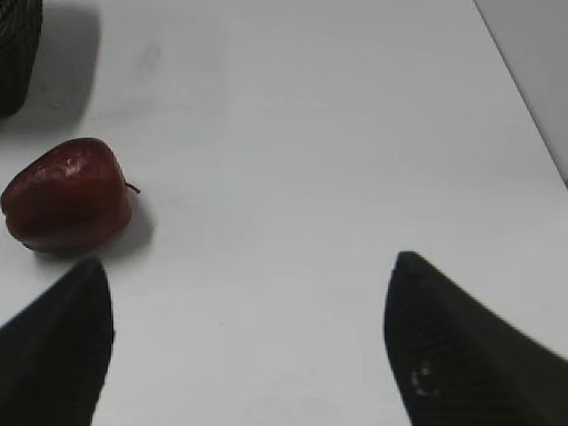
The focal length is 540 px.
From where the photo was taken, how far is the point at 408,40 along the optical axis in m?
0.520

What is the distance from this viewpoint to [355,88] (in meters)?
0.480

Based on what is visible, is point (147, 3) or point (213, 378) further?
point (147, 3)

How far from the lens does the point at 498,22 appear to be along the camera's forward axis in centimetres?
52.7

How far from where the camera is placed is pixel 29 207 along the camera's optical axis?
331mm

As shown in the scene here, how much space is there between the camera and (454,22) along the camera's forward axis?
1.769 feet

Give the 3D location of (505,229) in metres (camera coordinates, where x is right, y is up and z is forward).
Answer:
(0.159, -0.012, 0.404)

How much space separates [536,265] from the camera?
388mm

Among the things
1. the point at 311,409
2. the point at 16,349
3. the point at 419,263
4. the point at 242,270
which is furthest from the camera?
the point at 242,270

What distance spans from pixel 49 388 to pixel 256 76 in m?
0.422

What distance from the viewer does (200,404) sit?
32.1 cm

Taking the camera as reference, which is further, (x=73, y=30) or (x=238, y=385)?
(x=73, y=30)

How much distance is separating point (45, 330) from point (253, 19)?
0.487 metres

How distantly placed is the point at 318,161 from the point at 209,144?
0.290 feet

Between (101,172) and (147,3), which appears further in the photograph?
(147,3)

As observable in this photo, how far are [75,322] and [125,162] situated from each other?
33.6 cm

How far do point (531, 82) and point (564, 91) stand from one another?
4.1 cm

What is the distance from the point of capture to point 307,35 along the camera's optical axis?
518mm

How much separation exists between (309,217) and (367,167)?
0.068 metres

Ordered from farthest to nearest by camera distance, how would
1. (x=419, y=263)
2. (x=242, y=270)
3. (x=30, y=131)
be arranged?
(x=30, y=131)
(x=242, y=270)
(x=419, y=263)

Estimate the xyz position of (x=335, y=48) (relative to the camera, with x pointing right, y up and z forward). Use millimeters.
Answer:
(48, 154, 509)

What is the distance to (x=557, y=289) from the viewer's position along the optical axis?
37.9 cm

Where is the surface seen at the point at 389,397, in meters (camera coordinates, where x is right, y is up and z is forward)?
(0.062, -0.108, 0.330)
